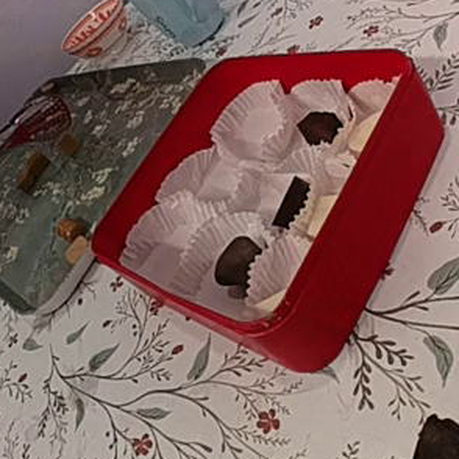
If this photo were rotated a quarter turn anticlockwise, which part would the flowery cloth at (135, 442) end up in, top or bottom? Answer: bottom
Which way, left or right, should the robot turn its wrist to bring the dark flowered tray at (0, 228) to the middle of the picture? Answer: left
